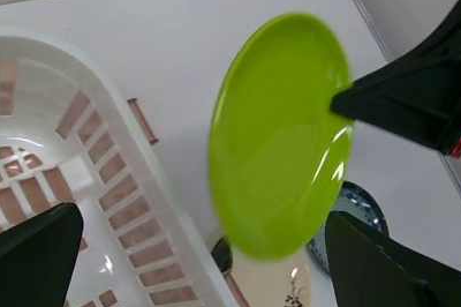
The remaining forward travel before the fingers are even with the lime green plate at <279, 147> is 11.3 cm.
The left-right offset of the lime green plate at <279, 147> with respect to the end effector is 4.4 cm right.
